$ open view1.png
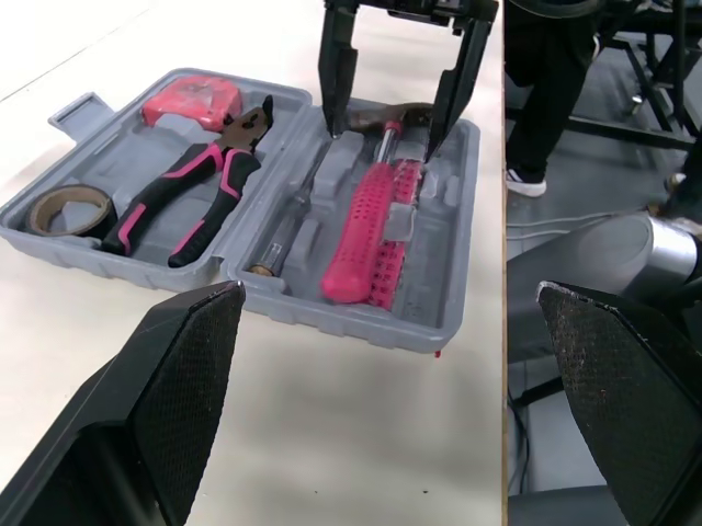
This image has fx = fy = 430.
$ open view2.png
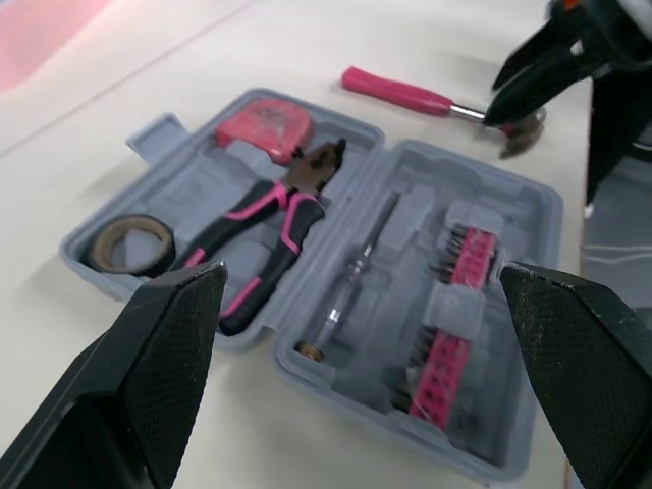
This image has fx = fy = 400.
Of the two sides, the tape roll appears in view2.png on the left.
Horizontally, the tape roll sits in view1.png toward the left.
